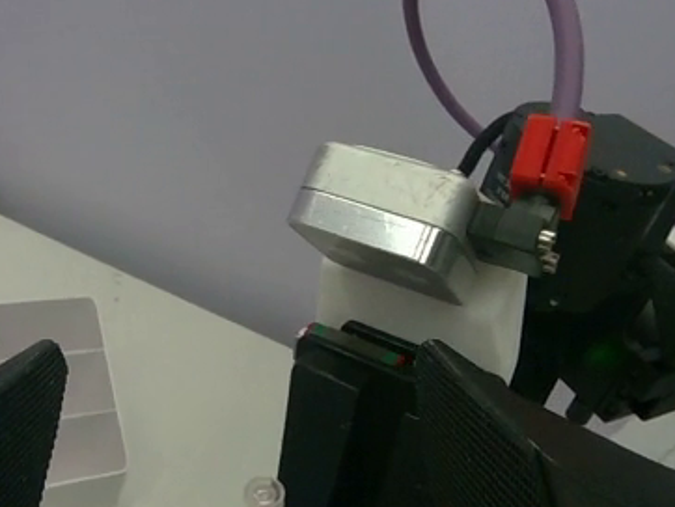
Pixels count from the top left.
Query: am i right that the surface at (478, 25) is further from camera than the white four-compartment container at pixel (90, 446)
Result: Yes
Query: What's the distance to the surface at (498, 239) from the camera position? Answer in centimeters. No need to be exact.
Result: 17 cm
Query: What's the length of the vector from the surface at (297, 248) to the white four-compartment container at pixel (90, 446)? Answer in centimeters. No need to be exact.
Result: 35 cm
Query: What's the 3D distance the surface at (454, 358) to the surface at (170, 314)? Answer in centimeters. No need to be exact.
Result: 75 cm
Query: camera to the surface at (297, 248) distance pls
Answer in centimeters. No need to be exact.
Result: 85 cm
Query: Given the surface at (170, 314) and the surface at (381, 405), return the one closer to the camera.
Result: The surface at (381, 405)
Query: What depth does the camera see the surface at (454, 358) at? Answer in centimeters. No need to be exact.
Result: 13 cm
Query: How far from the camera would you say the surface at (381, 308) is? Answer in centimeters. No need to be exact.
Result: 20 cm
